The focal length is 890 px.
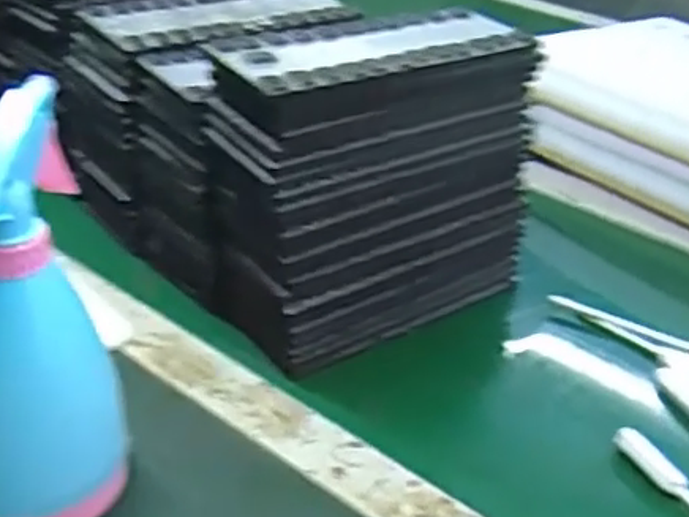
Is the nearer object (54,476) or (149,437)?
(54,476)

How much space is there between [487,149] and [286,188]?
15.8cm

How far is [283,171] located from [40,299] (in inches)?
5.74

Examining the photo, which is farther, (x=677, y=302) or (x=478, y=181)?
(x=677, y=302)

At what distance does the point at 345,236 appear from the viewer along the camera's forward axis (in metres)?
0.534

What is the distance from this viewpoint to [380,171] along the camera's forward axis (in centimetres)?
52.9

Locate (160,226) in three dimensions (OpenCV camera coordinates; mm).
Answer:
(-126, -23, 616)

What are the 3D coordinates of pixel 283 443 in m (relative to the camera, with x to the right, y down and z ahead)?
(-0.033, 0.101, 0.506)

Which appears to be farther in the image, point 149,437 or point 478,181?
point 478,181

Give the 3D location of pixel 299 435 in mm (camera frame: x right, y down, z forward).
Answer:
(-25, 98, 510)

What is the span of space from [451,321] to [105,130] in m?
0.278

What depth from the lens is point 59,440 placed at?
42.6cm

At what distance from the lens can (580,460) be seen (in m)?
0.513

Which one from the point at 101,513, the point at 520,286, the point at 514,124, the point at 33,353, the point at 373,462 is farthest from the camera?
the point at 520,286

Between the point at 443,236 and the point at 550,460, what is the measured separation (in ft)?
0.512

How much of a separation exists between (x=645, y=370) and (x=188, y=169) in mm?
319

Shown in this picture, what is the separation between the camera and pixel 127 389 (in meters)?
0.520

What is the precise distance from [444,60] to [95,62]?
248 mm

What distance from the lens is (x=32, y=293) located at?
396 mm

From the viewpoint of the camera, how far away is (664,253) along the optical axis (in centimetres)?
71.7

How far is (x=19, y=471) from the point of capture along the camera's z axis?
1.393 feet

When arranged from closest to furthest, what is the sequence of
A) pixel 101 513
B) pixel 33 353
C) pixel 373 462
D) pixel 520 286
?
pixel 33 353 < pixel 101 513 < pixel 373 462 < pixel 520 286

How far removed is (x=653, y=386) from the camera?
0.559m
